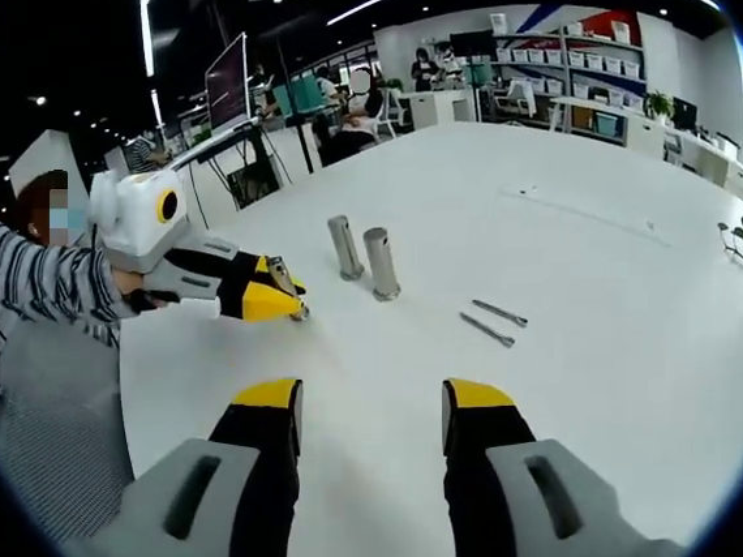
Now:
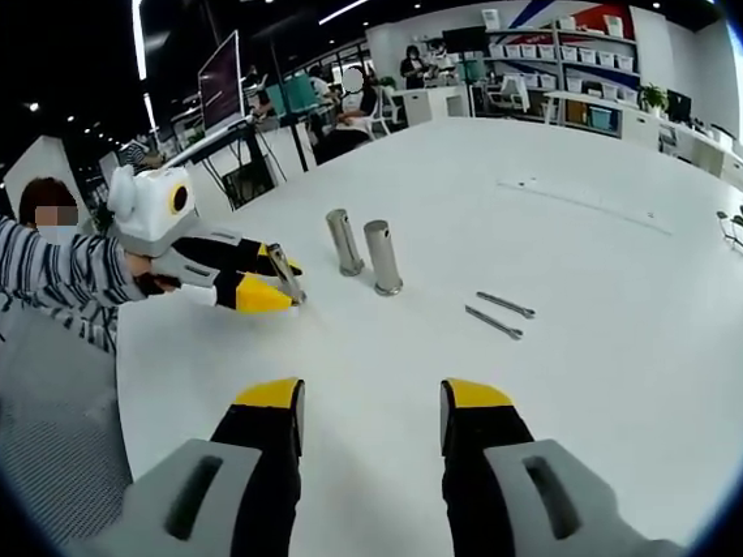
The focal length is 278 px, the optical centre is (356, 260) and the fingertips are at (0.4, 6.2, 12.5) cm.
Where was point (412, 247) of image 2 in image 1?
[412, 251]
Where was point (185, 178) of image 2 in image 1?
[175, 183]
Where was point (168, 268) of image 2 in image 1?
[162, 282]
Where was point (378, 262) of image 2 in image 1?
[377, 268]
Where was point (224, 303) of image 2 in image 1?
[229, 313]
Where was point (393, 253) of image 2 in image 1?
[391, 260]
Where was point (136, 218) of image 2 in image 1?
[121, 230]
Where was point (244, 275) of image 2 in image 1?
[249, 284]
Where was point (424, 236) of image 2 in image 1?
[423, 243]
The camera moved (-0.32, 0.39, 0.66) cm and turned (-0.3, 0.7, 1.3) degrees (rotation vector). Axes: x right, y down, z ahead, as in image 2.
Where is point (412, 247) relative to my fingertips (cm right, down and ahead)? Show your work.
Same point in image 1: (412, 251)
Lens distortion: small
Corrected for the turn = (412, 251) rotated by (0.3, -0.7, -1.3) degrees = (408, 248)
Disparity in x = 408 - 412 = -4 px, too small to triangulate
Depth: about 29.2 cm
Right of the camera: about 6.0 cm
Down from the camera: about -1.5 cm
From the fingertips = (right, down, depth) - fingertips = (6.0, -1.5, 29.2) - (0.4, 6.2, 12.5) = (5.6, -7.7, 16.7) cm
Would closing now pinch that exact spot? no
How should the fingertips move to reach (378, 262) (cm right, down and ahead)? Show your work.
Same point in image 1: (377, 268)
Lens distortion: small
Corrected for the turn = (377, 268) rotated by (0.3, -0.7, -1.3) degrees = (374, 266)
Disparity in x = 374 - 378 = -4 px, too small to triangulate
Depth: about 22.5 cm
Right of the camera = (x - centre x) * depth / focal length = (378 - 356) * 22.5 / 278 = 1.8 cm
Down from the camera = (y - centre y) * depth / focal length = (262 - 260) * 22.5 / 278 = 0.2 cm
From the fingertips = (right, down, depth) - fingertips = (1.8, 0.2, 22.5) - (0.4, 6.2, 12.5) = (1.4, -6.0, 10.0) cm
Would closing now pinch that exact spot? no
